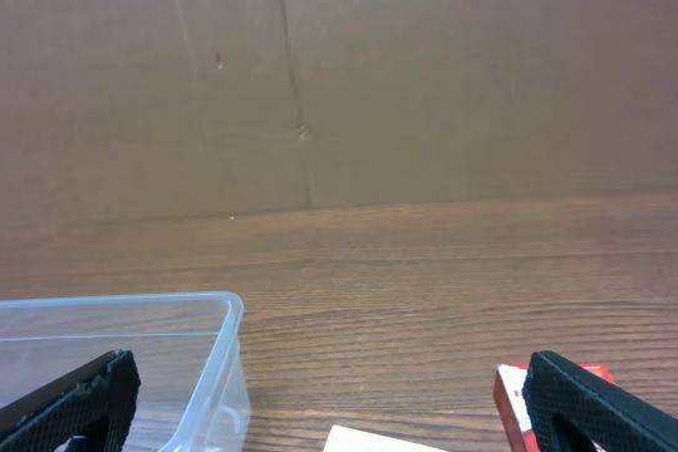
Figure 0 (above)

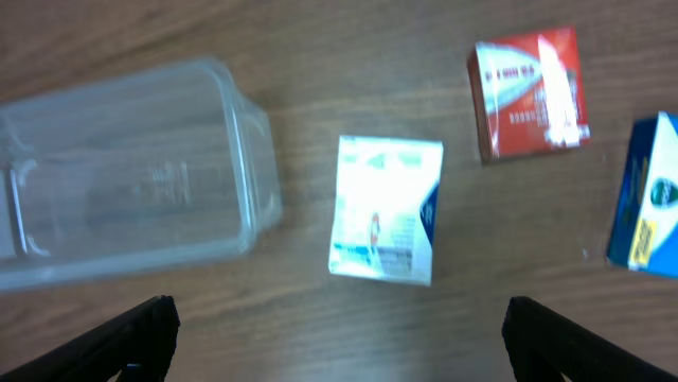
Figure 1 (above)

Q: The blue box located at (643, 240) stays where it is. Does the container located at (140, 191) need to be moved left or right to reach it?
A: right
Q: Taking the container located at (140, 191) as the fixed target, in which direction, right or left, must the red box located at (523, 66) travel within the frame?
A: left
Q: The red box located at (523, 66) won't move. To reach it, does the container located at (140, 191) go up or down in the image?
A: up
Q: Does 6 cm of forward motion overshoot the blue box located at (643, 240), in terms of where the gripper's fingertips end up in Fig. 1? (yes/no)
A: No.
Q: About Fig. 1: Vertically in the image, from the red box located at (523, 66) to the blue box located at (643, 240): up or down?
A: down
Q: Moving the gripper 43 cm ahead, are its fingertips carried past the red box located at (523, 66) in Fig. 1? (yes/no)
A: Yes.
